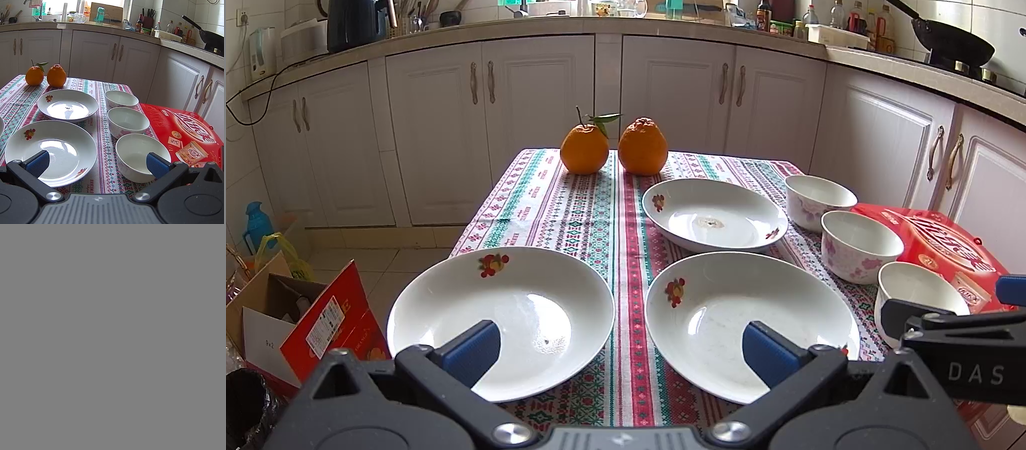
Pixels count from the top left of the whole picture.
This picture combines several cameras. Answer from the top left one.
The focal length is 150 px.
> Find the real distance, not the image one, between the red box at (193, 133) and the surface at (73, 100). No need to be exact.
Approx. 45cm
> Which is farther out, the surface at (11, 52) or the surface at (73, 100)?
The surface at (11, 52)
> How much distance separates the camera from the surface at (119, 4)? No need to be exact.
Approx. 144cm
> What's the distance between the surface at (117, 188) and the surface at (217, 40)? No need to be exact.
Approx. 107cm
